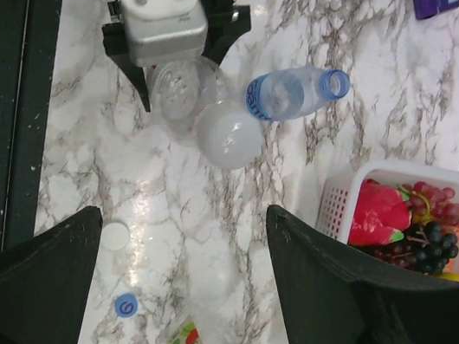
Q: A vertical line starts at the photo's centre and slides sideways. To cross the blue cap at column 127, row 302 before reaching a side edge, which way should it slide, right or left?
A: left
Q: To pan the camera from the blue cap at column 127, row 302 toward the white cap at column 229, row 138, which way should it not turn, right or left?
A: left
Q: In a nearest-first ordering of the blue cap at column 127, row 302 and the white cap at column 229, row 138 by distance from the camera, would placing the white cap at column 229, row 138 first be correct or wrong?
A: correct
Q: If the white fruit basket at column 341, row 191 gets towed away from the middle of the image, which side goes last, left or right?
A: left
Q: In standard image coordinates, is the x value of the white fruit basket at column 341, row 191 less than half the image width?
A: no
